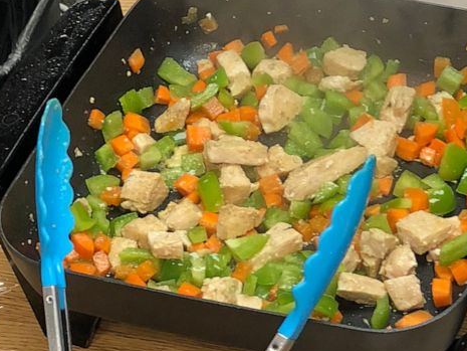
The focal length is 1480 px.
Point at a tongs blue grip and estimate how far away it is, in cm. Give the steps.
Location: (53, 194)
Endpoints: (51, 100), (53, 287)
Size in the image = sqrt((53 - 51)^2 + (287 - 100)^2) = 187 px
Physical size ≈ 10.6 cm
Distance from the camera = focal length * physical size / size in the image = 1480 * 10.6 / 187 = 83.9 cm
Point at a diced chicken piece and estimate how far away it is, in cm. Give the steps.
Location: (322, 172)
Endpoints: (284, 192), (365, 149)
Size in the image = sqrt((365 - 284)^2 + (192 - 149)^2) = 92 px
Physical size ≈ 6.0 cm
Distance from the camera = focal length * physical size / size in the image = 1480 * 6.0 / 92 = 96.5 cm
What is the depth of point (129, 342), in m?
0.96
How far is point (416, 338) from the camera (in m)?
0.82
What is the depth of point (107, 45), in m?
1.01
